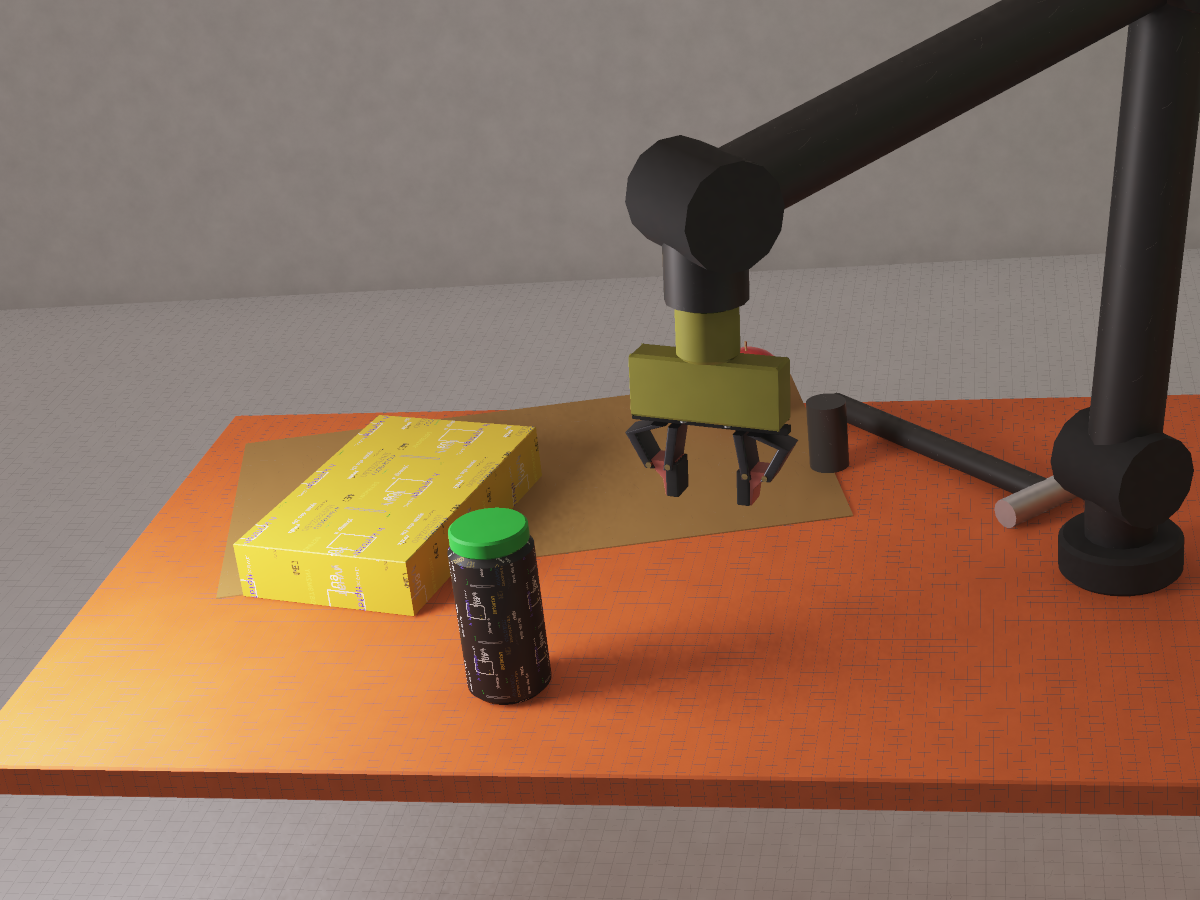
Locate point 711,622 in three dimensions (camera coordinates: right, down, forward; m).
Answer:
(0.095, 0.146, 1.696)

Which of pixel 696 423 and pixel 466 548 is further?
pixel 466 548

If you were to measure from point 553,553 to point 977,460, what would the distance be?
0.407 metres

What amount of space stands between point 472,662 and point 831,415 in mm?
487

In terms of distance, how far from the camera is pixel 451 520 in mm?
1808

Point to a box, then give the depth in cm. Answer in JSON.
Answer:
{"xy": [385, 514], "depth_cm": 182.1}

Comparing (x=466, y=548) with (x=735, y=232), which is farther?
(x=466, y=548)

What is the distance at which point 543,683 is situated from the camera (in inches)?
63.50

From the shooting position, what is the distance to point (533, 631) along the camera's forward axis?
1.589 meters

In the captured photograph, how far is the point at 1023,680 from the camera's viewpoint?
156.5 cm

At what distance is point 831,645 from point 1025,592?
0.589 ft

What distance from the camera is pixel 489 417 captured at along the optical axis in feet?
6.994

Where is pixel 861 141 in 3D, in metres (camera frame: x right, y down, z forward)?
(0.183, -0.216, 1.399)

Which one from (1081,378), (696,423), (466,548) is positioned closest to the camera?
(696,423)

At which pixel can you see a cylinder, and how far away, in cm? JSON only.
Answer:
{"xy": [827, 433], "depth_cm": 191.0}

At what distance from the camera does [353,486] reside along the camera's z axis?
6.174 feet

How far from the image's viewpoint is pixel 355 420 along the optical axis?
2.165 meters

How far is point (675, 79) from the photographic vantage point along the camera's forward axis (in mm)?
4177

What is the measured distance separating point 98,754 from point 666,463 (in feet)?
1.728
